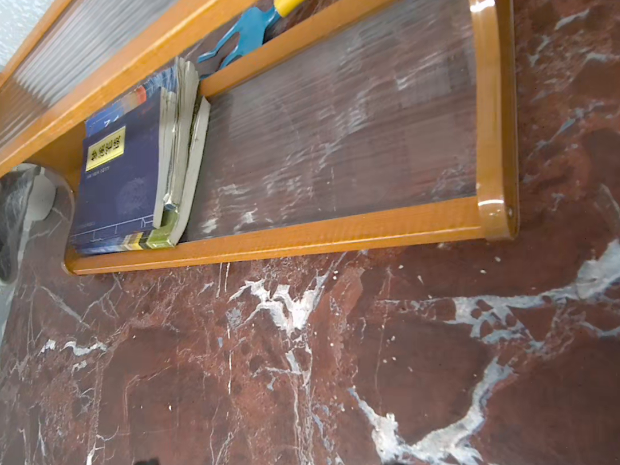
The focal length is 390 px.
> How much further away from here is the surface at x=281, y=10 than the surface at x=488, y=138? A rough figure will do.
0.18 metres
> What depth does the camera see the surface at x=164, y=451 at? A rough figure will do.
0.31 metres
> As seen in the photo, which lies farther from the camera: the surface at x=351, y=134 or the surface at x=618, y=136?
the surface at x=351, y=134
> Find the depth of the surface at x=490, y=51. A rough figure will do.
0.20 metres
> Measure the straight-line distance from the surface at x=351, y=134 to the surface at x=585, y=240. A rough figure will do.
0.16 metres
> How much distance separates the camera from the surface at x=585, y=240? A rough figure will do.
0.20 metres
